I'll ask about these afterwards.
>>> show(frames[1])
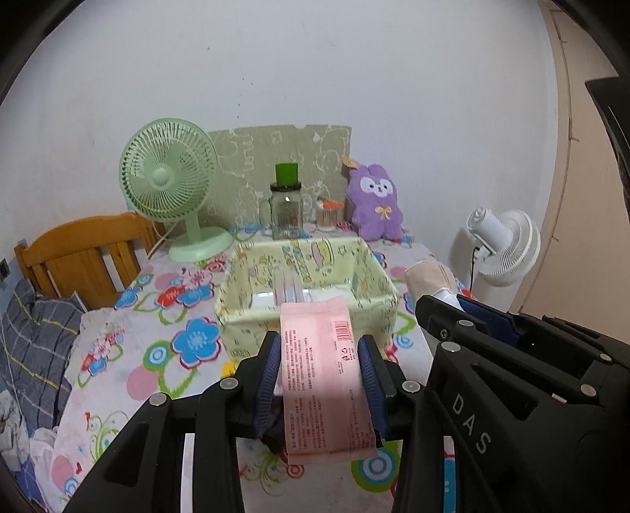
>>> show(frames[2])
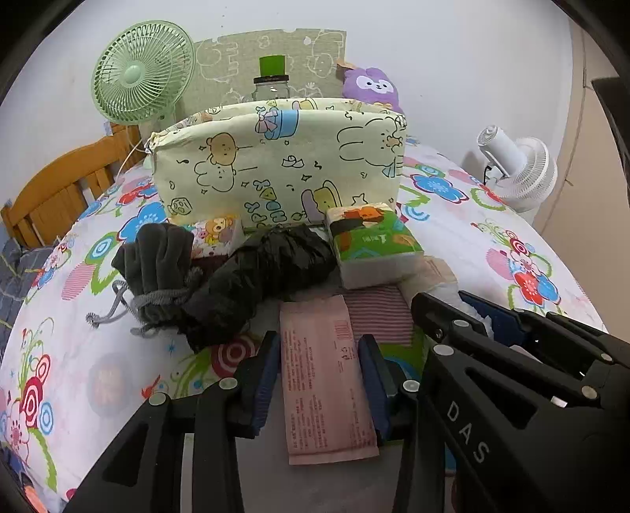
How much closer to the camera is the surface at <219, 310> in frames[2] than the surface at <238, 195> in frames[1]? 20.1 in.
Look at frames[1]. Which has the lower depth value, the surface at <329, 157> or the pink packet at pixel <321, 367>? The pink packet at pixel <321, 367>.
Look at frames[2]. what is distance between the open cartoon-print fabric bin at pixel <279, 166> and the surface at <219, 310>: 4.2 in.
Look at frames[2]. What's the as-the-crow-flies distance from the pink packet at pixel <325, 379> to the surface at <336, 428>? 0.9 in.
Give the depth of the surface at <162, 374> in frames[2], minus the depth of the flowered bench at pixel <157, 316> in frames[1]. -9.3 in.
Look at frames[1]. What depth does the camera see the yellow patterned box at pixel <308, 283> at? 15.1 in.
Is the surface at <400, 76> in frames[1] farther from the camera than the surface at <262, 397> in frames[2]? Yes.
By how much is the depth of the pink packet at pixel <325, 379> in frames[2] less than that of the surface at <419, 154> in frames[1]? 20.6 in.
